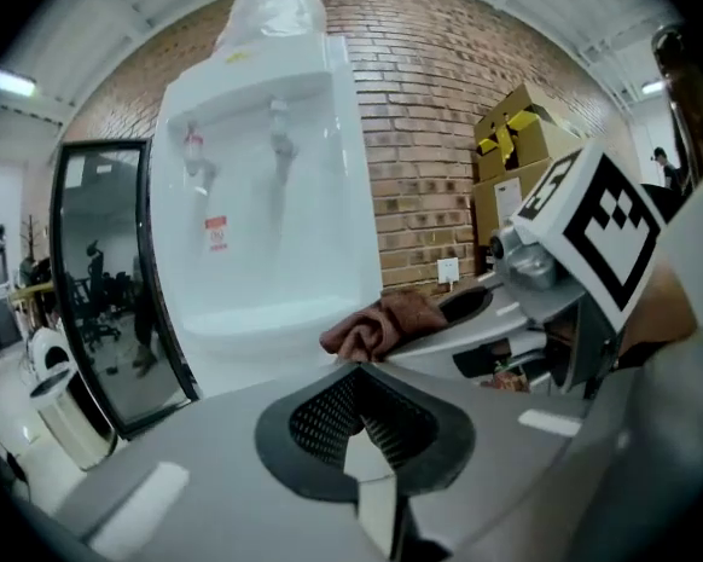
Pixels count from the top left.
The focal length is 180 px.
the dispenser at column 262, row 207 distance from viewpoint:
20.7 centimetres
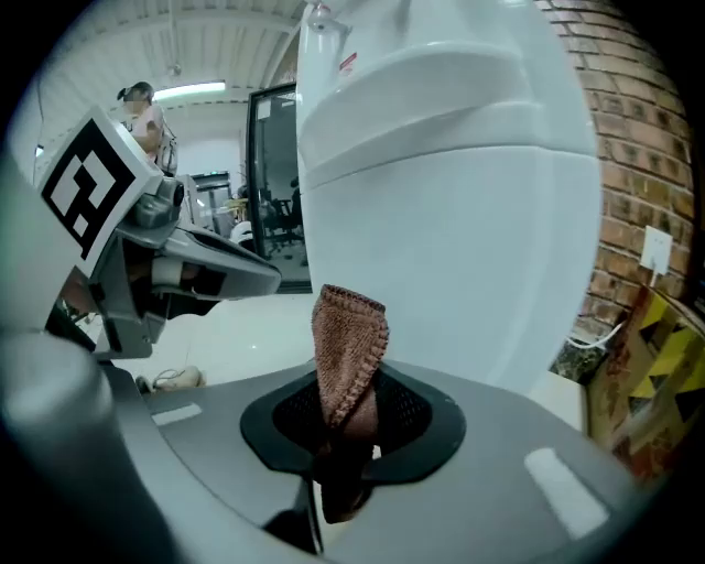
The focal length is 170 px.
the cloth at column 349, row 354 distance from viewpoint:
7.0 centimetres
